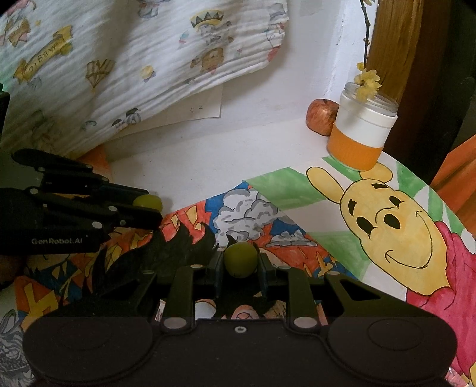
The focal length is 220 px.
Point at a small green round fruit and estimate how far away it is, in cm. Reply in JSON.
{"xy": [242, 254], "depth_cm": 14.6}
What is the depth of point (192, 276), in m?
0.088
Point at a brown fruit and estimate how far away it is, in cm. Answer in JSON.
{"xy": [321, 114], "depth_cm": 32.2}
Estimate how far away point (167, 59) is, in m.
0.191
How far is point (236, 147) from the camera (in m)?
0.297
